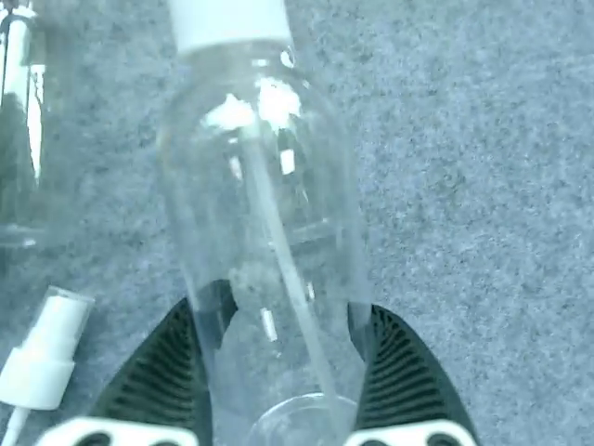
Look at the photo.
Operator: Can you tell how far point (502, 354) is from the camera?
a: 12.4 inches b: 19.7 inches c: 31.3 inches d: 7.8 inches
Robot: d
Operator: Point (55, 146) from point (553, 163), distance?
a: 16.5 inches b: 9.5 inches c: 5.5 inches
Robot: b
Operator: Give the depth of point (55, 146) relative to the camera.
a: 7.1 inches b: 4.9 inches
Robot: a
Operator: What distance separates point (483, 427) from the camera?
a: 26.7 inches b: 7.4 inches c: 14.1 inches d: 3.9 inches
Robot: b
